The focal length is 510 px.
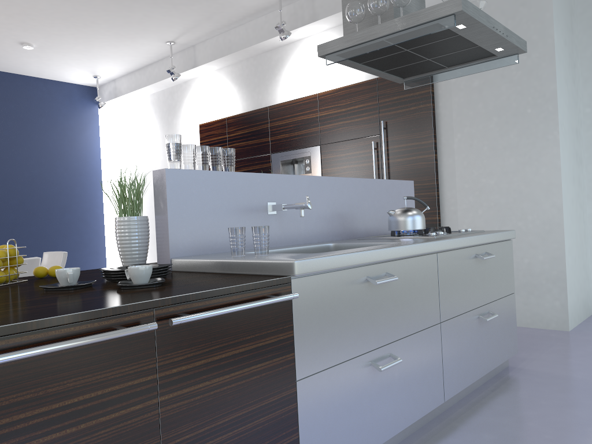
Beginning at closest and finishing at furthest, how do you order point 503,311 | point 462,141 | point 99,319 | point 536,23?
1. point 99,319
2. point 503,311
3. point 536,23
4. point 462,141

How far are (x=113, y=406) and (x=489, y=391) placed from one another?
7.82 feet

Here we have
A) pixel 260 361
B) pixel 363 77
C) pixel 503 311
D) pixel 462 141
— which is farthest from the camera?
pixel 363 77

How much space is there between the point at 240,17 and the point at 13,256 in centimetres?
486

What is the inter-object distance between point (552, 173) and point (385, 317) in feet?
9.53

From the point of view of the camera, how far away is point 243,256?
208 centimetres

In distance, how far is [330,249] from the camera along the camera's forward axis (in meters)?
2.89

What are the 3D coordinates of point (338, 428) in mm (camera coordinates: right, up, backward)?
(160, -776, -1925)

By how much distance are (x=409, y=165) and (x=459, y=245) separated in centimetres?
255

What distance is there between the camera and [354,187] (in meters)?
3.28

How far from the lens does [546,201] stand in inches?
172

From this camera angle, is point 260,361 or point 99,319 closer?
point 99,319

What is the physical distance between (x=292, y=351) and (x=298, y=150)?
15.0 ft

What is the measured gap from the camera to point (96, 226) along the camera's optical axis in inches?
341

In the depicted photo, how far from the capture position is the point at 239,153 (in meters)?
6.82

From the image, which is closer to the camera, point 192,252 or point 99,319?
point 99,319

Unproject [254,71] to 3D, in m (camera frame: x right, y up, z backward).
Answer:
(-0.54, 1.95, -6.66)

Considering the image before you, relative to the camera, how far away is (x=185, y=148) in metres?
2.35

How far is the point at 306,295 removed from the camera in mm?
1816

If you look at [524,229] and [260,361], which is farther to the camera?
[524,229]

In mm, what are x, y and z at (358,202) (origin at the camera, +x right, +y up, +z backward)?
(401, 125, -3311)

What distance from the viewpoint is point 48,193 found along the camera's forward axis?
8.10 m

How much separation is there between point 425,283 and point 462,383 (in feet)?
2.24
